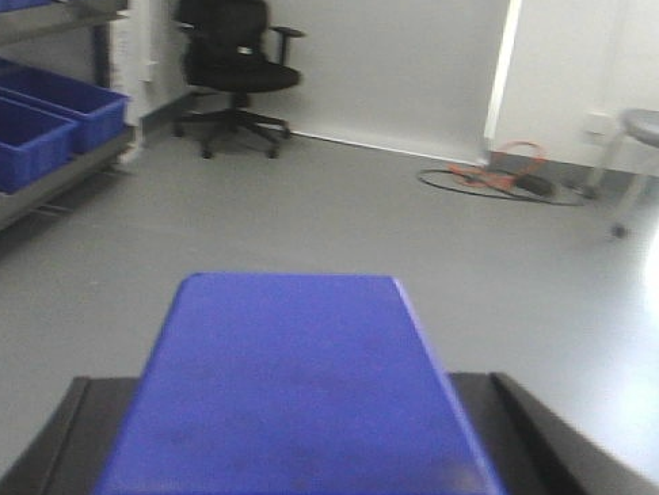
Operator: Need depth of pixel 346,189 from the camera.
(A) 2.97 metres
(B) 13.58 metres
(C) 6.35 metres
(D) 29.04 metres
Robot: (A) 2.97 metres
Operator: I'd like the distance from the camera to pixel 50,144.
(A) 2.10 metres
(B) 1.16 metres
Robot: (A) 2.10 metres
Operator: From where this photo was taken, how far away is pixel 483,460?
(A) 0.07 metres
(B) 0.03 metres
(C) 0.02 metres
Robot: (A) 0.07 metres
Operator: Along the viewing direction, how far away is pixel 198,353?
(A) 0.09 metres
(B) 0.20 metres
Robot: (A) 0.09 metres
